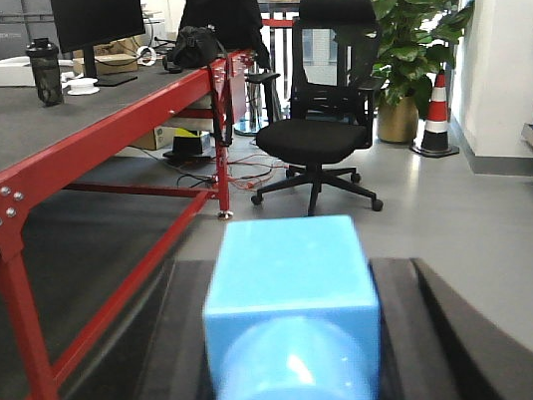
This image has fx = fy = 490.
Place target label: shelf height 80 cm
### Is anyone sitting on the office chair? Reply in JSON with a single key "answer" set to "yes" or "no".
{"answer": "no"}

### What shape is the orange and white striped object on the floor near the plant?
It is a cone that narrows toward the top, standing on a flat base.

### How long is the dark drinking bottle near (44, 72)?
~21 cm

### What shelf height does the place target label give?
The label gives a shelf height of 80 cm.

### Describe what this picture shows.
A blue block is close to the camera between dark gripper jaws, with a red-framed workbench, a black office chair, a potted plant and a traffic cone in the room behind it.

